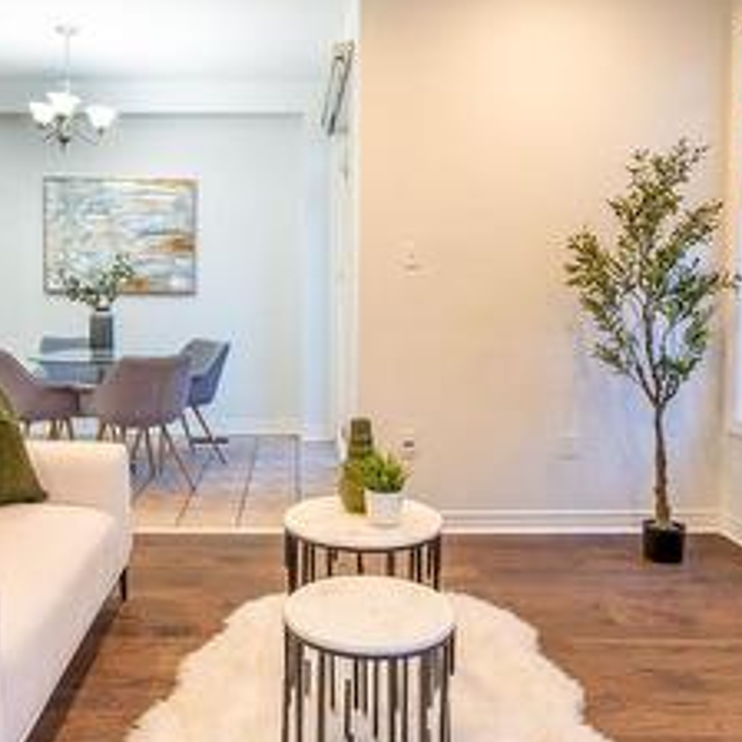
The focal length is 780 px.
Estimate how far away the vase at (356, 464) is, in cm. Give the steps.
Edge pixels: (364, 416), (350, 512)
Physical size ≈ 30.3 cm
Size in the image = √((364 − 350)² + (512 − 416)²) = 97 px
Distance = focal length × physical size ÷ size in the image = 780 × 30.3 ÷ 97 = 243.6 cm
